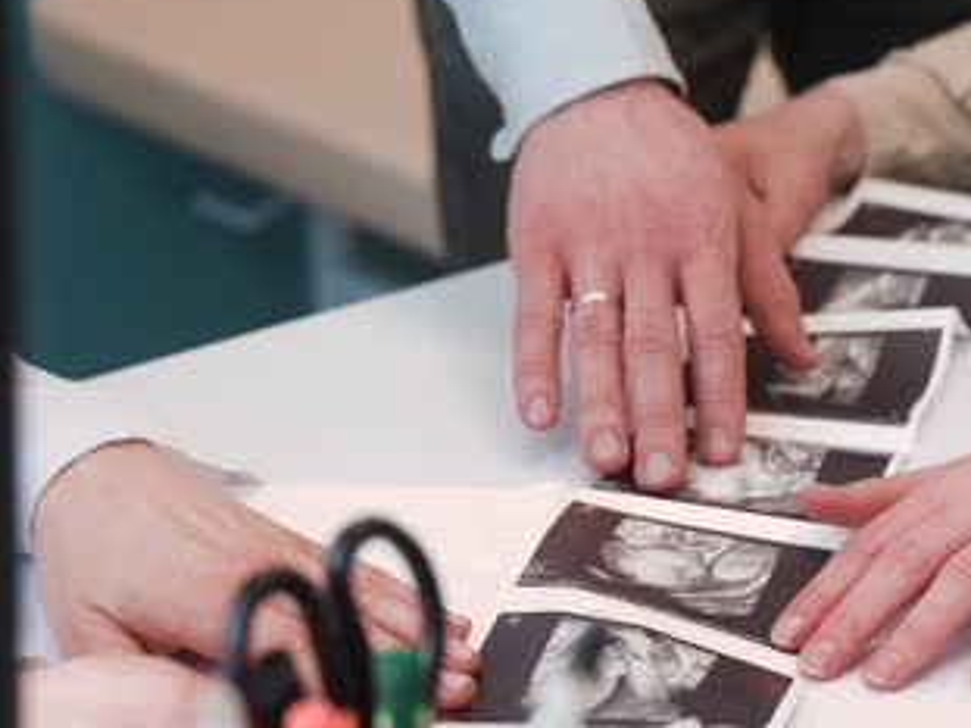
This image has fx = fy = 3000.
[request] Depth of the ultrasound photo located at (672, 570) from the viewer? [metres] Reply in plain English.
[reply] It's about 1.084 m away.
